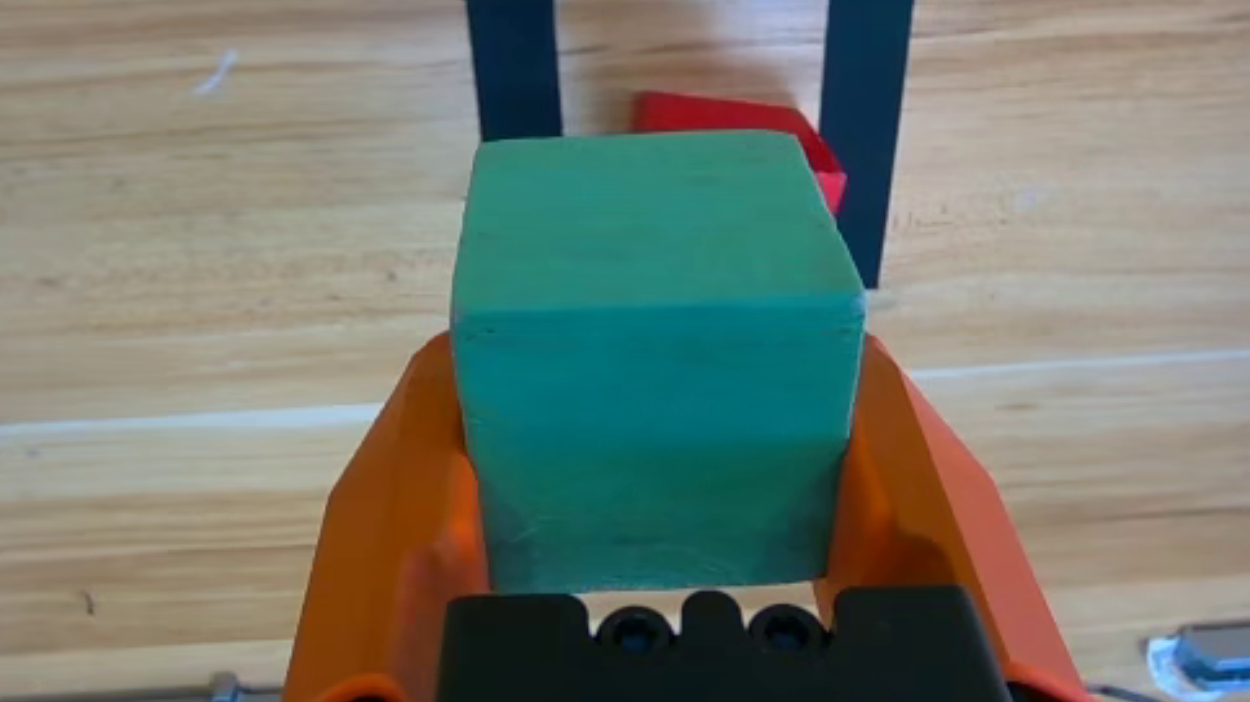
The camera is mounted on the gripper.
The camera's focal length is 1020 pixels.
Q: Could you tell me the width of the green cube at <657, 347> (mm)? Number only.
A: 41
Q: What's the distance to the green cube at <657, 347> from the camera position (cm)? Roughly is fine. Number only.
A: 10
